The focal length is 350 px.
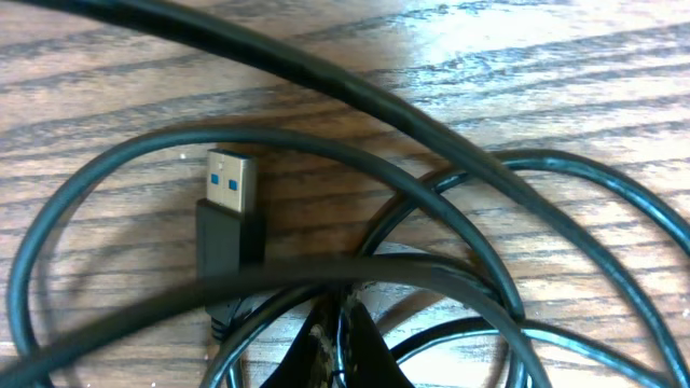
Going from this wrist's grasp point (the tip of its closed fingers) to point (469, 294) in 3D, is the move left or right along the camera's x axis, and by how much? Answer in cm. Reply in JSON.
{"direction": "right", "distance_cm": 3.2}

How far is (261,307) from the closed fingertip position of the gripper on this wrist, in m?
0.022

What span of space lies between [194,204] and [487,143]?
0.073 m

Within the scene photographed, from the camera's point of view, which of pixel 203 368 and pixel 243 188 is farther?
pixel 203 368

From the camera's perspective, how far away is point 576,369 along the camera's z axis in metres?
0.102

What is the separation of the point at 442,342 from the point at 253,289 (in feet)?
0.176

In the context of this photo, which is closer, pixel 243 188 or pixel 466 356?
pixel 243 188

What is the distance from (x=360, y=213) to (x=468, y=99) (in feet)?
0.121

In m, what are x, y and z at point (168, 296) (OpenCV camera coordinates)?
(-0.048, 0.027, 0.094)

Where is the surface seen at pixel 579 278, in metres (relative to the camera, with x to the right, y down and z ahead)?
(0.063, 0.023, 0.093)

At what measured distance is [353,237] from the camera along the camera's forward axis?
0.294 feet

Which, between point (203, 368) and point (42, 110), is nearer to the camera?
point (42, 110)

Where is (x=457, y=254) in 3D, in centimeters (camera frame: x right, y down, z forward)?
(2.9, 1.6, 9.1)

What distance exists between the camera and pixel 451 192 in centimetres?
8.6

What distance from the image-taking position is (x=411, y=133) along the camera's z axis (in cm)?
8.1

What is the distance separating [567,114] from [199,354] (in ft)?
0.379

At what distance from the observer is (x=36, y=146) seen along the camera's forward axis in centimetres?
8.3

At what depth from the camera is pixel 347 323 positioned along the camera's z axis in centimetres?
7.9

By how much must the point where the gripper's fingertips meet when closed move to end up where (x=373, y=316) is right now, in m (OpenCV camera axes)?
(0.009, 0.000, 0.001)

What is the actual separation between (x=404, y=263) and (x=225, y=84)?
6.1 centimetres

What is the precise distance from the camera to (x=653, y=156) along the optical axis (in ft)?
0.275

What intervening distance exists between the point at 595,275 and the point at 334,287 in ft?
0.230

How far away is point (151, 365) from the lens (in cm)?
10.1

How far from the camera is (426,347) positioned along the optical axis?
0.318 feet
